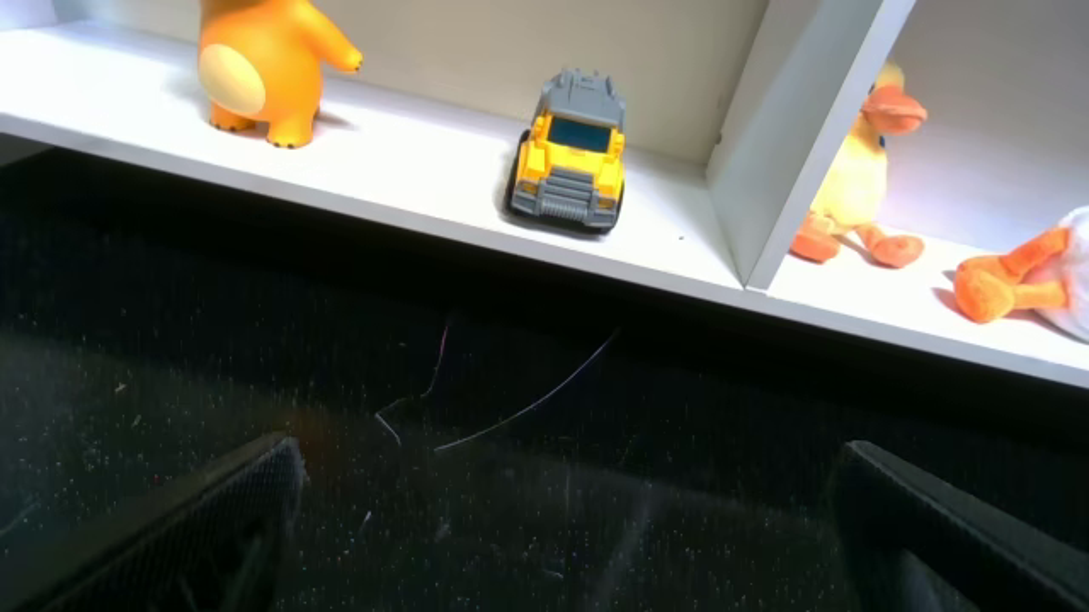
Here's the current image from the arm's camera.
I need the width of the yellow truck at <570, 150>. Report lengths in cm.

5.7

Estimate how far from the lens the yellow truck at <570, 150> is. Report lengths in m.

0.291

